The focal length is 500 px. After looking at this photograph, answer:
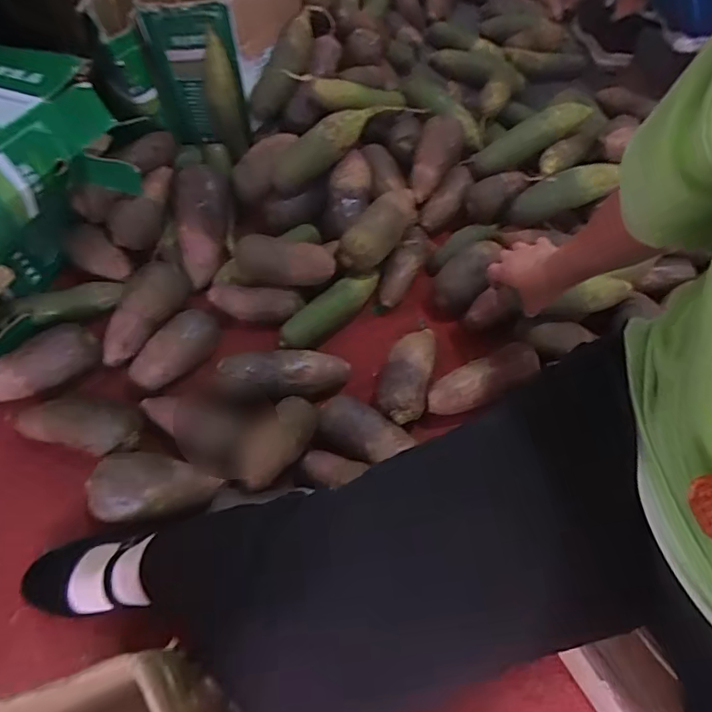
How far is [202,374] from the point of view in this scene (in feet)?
2.457

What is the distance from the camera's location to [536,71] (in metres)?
1.107

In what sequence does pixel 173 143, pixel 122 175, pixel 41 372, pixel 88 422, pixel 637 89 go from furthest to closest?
1. pixel 637 89
2. pixel 173 143
3. pixel 122 175
4. pixel 41 372
5. pixel 88 422

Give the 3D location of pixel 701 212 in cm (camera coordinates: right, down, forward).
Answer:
(21.6, -8.9, 31.3)

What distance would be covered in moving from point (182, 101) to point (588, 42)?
37.54 inches

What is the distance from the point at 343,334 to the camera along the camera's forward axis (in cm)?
77.6

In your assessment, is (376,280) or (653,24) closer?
(376,280)

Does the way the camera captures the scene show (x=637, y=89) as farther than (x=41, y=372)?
Yes

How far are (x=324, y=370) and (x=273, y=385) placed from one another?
0.239 feet

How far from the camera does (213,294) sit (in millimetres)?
745

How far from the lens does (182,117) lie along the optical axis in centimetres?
86.5

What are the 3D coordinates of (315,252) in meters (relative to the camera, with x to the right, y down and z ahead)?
(-0.060, -0.154, 0.747)

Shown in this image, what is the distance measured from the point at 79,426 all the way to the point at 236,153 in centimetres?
54.1

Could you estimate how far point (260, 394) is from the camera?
2.314ft

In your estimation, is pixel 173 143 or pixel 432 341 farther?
pixel 173 143

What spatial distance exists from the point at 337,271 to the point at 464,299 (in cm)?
20.4

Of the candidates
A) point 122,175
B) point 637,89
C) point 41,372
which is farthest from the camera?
point 637,89

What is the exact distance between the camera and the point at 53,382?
2.304 ft

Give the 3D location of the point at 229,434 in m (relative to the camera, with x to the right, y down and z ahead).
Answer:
(-0.161, 0.100, 0.635)

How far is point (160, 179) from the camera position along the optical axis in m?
0.778

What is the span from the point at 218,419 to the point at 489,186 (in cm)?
57.5

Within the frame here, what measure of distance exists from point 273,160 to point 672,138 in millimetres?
639

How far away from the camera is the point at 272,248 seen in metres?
0.744
